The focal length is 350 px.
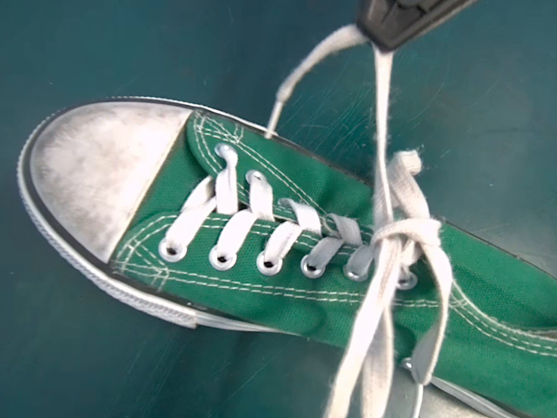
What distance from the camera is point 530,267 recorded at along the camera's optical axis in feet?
0.46

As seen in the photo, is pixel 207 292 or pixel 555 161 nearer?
pixel 207 292

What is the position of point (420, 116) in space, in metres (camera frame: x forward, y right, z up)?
(0.203, 0.087, 0.052)

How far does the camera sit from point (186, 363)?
0.518 feet

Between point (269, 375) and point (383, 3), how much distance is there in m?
0.14

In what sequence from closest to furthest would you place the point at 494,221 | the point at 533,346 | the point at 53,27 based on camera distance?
the point at 533,346, the point at 494,221, the point at 53,27

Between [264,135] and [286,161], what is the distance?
0.054ft

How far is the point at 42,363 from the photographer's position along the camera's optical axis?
0.16m

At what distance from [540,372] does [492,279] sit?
1.45 inches

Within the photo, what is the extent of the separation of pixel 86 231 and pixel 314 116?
12.4cm

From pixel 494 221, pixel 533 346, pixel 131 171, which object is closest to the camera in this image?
pixel 533 346

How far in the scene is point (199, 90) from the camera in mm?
202

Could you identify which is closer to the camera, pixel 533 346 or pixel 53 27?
pixel 533 346

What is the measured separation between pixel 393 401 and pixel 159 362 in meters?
0.11

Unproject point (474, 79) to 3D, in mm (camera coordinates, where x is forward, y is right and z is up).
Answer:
(213, 127, 77)

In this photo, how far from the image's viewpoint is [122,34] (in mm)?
212

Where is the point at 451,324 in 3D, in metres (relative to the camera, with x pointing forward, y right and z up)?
(0.118, 0.063, -0.040)

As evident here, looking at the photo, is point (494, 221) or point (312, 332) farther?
point (494, 221)

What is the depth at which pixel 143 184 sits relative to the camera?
0.14 metres

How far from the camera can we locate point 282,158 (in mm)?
156

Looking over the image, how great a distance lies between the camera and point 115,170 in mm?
143

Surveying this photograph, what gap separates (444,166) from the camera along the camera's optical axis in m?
0.19

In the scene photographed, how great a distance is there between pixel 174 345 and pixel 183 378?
14mm
